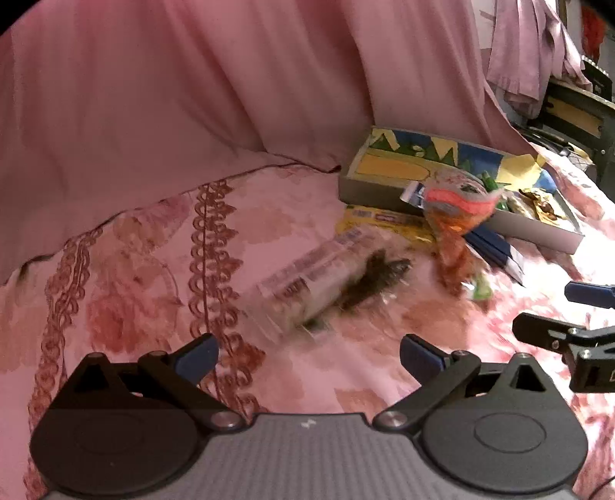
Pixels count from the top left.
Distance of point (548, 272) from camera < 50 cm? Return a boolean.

true

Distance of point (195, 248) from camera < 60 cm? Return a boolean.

true

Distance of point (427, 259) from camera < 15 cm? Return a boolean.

false

